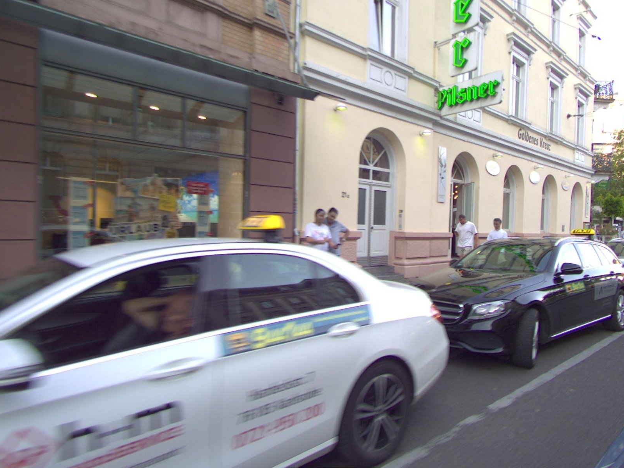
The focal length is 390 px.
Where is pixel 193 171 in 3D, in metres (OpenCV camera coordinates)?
(-3.44, -1.75, 11.43)

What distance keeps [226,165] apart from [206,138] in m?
1.58

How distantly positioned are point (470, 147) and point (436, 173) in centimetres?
216

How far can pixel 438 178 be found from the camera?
11.3m

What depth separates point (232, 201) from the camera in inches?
303

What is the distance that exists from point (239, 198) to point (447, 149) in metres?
7.14

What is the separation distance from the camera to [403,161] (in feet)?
34.3

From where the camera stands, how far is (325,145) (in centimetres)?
858

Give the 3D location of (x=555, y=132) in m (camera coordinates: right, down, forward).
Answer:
(10.50, -4.20, 16.20)

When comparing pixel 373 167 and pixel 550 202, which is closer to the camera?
pixel 373 167

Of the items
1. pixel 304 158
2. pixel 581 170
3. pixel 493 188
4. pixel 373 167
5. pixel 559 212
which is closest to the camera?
pixel 304 158

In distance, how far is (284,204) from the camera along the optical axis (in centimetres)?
770

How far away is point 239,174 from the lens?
7.45 metres

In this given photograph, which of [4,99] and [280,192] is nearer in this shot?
[4,99]

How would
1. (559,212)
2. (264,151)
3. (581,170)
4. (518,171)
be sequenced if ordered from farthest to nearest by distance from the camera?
(581,170) → (559,212) → (518,171) → (264,151)

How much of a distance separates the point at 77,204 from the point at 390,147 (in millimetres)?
7387

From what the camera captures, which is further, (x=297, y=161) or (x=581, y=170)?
(x=581, y=170)

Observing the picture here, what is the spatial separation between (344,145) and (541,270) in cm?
516

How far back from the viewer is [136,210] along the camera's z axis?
6838 mm

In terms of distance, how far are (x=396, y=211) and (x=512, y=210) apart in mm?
7588

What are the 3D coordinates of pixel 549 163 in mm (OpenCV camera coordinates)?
(10336, -2943, 16338)

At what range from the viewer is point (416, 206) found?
10623 millimetres

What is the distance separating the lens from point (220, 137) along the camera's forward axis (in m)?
8.08
